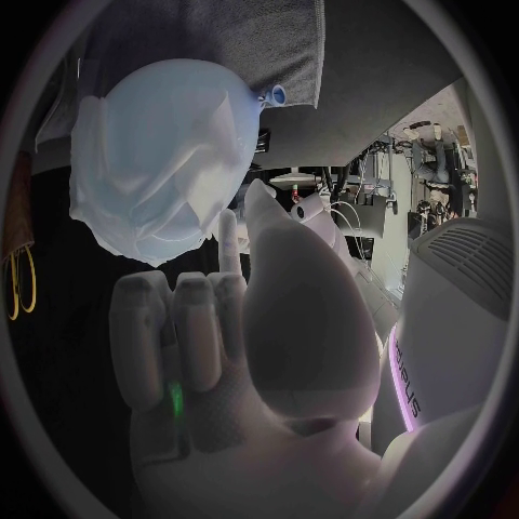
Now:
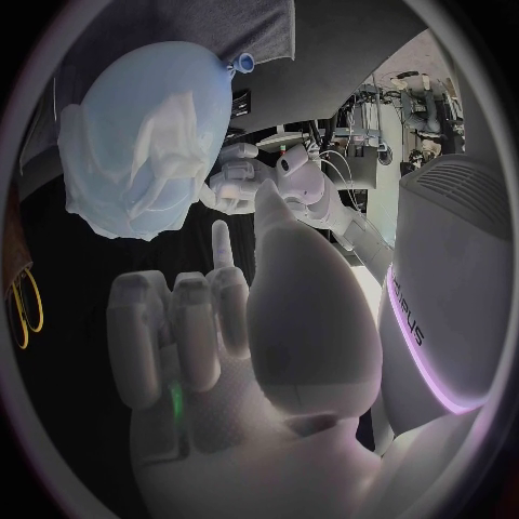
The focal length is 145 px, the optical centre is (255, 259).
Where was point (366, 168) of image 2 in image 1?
[374, 216]
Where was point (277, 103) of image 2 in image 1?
[294, 146]
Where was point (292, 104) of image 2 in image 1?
[309, 149]
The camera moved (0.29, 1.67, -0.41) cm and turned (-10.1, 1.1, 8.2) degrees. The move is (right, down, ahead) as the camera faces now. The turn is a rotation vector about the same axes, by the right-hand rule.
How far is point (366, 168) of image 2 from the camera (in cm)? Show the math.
Same point in image 1: (374, 216)
Lens distortion: too large to triangulate
Estimated depth: about 88.0 cm
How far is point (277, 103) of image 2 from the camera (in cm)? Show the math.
Same point in image 1: (294, 146)
Lens distortion: too large to triangulate
Estimated depth: about 31.0 cm
